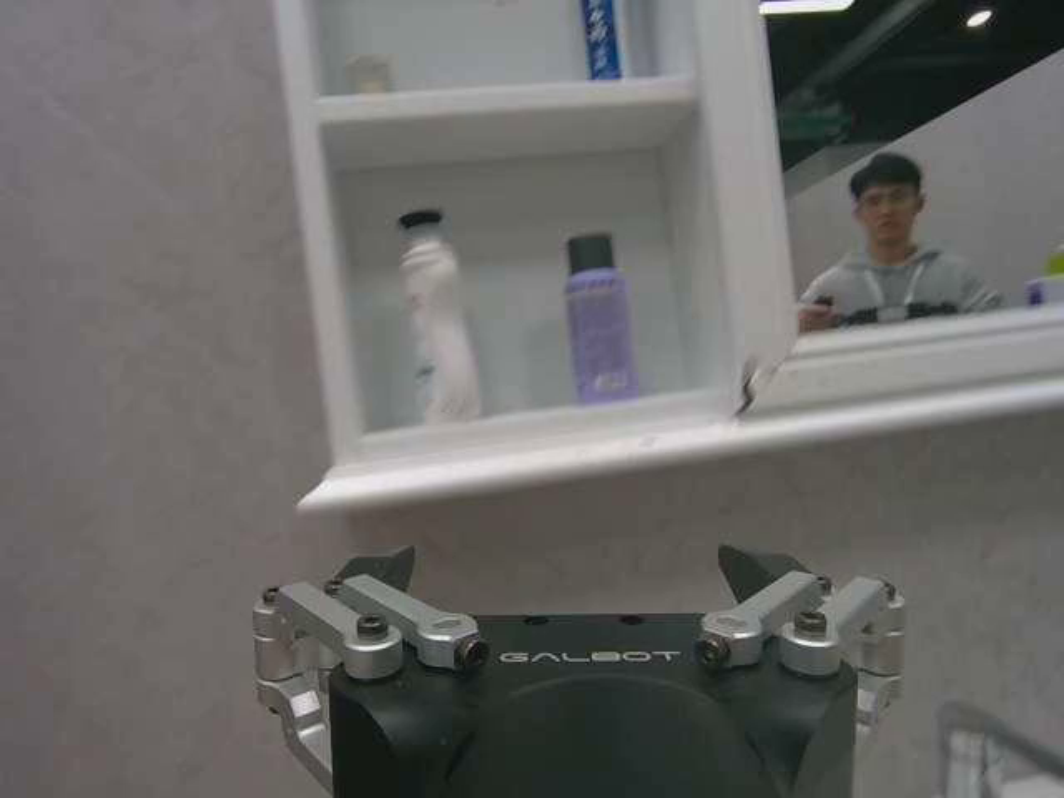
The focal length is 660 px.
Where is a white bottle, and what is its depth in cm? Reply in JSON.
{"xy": [436, 318], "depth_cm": 45.5}
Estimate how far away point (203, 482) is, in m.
0.522
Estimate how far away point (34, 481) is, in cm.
50.8
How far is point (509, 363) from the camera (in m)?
0.550
